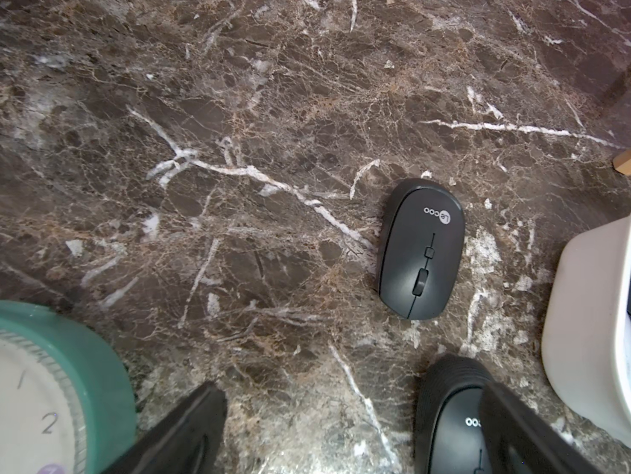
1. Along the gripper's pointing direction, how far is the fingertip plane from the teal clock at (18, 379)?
2.1 cm
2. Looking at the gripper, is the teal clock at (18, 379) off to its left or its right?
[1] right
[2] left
2
